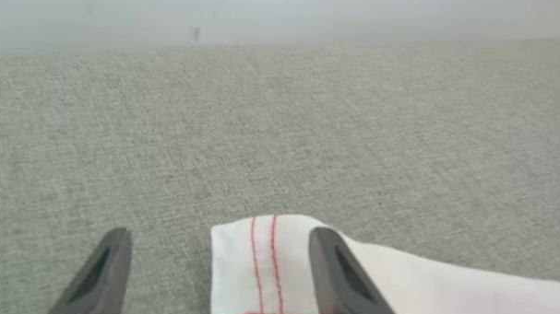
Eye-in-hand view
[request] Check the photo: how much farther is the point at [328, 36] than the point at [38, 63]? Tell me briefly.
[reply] Roughly 0.260 metres farther from the camera.
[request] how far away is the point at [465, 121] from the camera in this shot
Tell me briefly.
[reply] Somewhere near 0.233 metres.
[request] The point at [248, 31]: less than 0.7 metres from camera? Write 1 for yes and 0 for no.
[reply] 1
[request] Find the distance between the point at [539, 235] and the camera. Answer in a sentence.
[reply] It's 0.184 metres away.
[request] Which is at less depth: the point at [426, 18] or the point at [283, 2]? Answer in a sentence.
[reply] The point at [283, 2] is nearer.
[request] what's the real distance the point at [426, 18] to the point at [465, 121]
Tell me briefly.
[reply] roughly 0.272 metres
